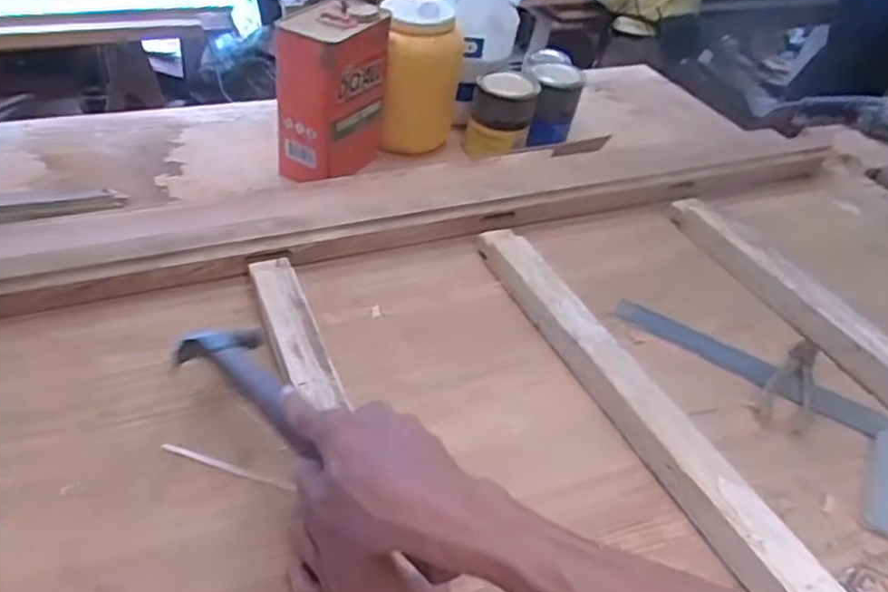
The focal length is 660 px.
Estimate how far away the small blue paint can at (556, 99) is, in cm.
116.4
